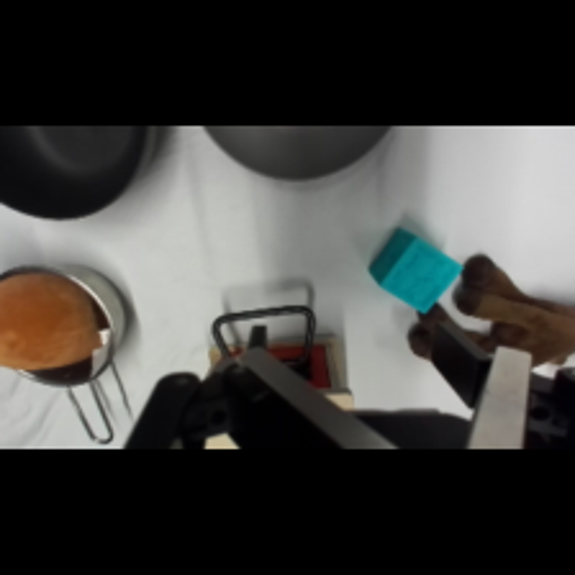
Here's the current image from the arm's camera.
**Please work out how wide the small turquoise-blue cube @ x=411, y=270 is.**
2.7 inches

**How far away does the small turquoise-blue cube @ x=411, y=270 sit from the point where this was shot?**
11.2 inches

